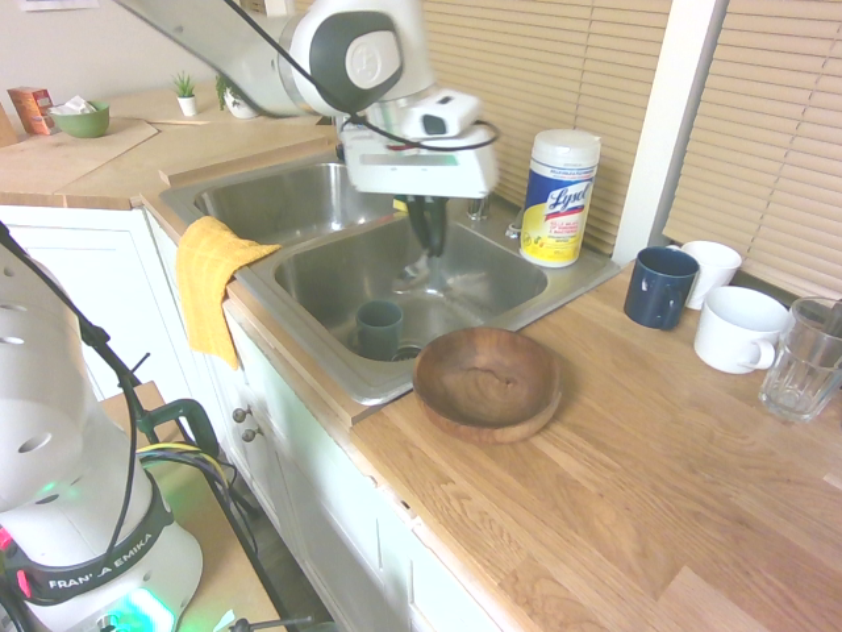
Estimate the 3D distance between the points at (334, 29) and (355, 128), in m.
0.199
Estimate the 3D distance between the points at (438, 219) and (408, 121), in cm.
14.5
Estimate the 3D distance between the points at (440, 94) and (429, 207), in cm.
13.7
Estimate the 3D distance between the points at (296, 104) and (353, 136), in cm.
14.1
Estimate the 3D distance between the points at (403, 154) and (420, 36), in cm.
13.1
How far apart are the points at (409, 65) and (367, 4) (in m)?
0.076
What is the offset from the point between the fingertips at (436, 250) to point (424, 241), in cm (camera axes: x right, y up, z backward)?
-1.7, 1.1, 1.5
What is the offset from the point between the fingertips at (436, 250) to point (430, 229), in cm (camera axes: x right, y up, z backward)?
-0.8, 2.4, 3.4
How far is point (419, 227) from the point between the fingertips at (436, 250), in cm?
4.6
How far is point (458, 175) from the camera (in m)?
0.607
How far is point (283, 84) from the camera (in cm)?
50.5
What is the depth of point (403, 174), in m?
0.647
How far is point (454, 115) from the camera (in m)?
0.557
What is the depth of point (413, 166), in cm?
63.2
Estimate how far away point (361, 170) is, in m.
0.679
